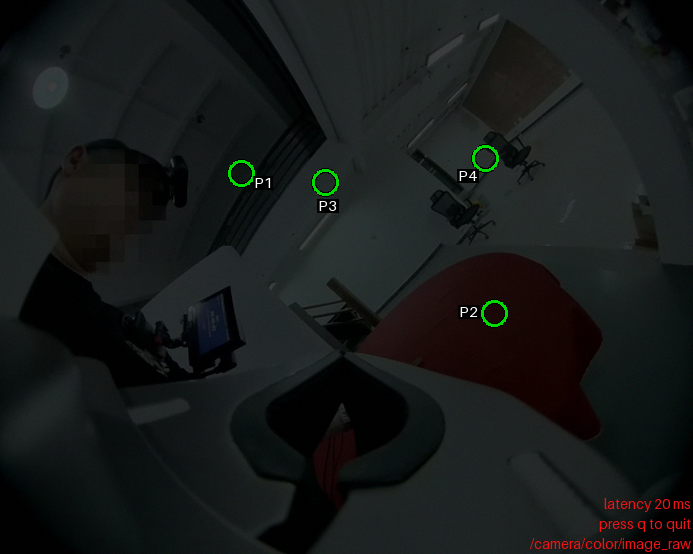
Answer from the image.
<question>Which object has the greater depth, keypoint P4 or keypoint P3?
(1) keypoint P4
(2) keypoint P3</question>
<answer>1</answer>
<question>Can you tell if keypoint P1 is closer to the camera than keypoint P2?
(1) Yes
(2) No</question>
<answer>2</answer>
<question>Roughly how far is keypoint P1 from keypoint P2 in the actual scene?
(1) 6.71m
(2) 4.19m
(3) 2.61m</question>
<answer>1</answer>
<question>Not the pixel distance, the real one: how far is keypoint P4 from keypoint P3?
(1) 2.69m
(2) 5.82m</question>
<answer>2</answer>
